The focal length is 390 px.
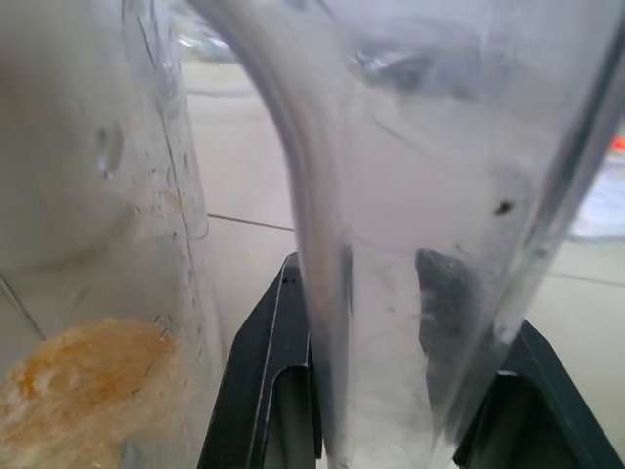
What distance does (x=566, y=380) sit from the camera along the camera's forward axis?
0.07 meters

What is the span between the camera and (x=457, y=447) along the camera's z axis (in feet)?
0.22

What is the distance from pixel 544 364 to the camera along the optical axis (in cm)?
6.8

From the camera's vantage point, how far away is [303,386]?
0.06 meters

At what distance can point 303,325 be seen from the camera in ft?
0.22

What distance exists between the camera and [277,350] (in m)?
0.06

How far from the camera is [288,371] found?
61 mm

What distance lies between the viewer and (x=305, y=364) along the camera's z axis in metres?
0.06

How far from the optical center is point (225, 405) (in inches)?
2.27
